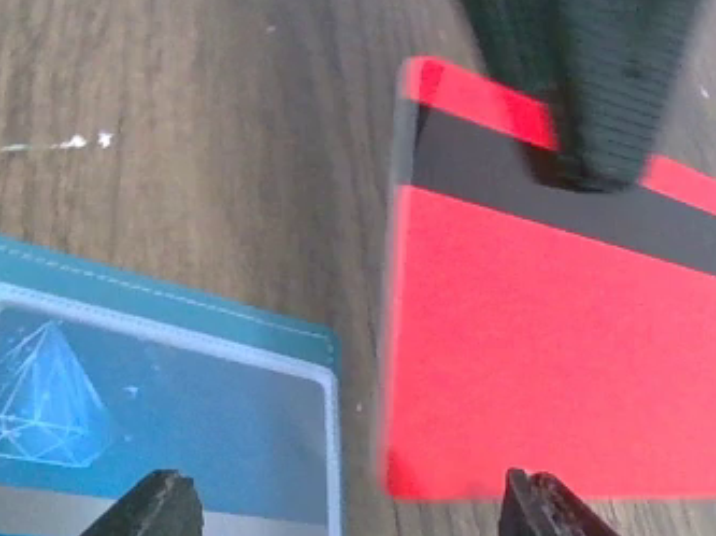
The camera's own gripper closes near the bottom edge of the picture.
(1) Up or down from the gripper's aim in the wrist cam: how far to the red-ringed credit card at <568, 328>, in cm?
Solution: 0.9 cm up
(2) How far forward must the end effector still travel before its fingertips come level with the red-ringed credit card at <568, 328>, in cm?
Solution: 2.7 cm
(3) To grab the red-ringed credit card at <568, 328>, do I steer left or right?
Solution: right
